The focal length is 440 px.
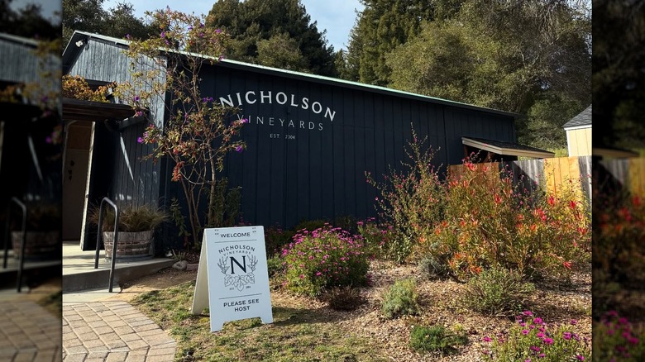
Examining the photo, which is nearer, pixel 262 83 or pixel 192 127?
pixel 192 127

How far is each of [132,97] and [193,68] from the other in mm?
1323

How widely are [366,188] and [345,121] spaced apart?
4.66 feet

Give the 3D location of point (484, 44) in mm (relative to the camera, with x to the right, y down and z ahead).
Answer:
(7345, -6218, 20094)

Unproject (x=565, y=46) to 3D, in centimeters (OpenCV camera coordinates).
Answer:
(1029, -570, 1875)

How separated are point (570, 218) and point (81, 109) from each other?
6906 millimetres

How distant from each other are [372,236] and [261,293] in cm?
286

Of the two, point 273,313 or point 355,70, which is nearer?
point 273,313

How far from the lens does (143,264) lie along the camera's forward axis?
5.88 meters

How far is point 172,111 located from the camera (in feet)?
22.8

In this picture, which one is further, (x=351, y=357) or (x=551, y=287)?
(x=551, y=287)

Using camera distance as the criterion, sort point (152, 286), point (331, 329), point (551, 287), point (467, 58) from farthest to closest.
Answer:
1. point (467, 58)
2. point (152, 286)
3. point (551, 287)
4. point (331, 329)

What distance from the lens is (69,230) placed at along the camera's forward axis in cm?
907

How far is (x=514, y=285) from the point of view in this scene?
3.80 meters

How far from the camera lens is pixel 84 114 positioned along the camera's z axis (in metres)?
7.20

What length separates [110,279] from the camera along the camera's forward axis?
5.11 metres

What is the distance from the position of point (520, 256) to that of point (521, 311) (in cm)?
71

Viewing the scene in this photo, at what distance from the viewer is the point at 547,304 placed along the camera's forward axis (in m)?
3.88

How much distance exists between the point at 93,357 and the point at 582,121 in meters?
15.7

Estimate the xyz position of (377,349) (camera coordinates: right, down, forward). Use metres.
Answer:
(0.40, 1.22, 3.20)

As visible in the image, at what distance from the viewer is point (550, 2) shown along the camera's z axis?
12.7 meters

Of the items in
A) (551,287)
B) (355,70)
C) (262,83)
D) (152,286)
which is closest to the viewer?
(551,287)

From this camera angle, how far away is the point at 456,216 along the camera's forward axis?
4789 millimetres
